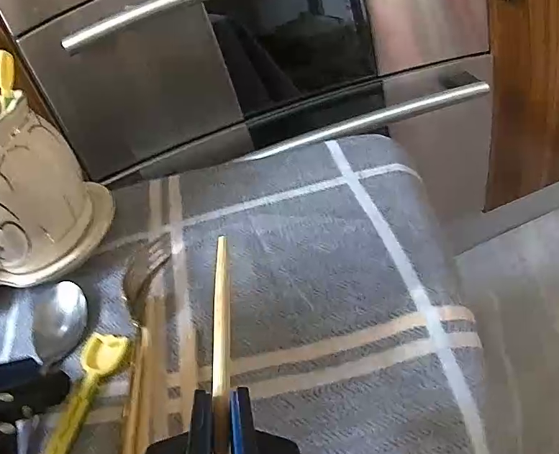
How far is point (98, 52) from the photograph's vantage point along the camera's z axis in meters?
0.432

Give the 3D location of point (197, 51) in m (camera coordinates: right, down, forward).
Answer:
(-0.086, -0.203, 0.472)

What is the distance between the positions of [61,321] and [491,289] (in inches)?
30.95

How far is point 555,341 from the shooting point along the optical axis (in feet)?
2.246

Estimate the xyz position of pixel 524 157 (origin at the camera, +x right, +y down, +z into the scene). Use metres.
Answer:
(0.468, -0.147, 0.745)

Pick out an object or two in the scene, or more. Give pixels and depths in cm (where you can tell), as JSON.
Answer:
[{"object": "tabletop", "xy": [365, 293], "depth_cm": 21.4}, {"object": "chopstick", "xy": [219, 329]}]

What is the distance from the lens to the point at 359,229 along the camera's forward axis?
247 millimetres

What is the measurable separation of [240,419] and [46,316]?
0.678ft

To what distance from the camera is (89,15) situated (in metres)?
0.404

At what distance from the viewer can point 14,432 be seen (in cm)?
13.2

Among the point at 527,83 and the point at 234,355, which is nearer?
the point at 234,355

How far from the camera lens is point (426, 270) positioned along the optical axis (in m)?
0.216

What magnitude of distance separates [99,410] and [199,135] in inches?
15.74

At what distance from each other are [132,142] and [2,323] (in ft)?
0.998

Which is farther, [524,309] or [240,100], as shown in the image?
[524,309]

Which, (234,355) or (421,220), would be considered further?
(421,220)

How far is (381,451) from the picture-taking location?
0.508 feet

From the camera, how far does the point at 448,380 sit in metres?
0.171
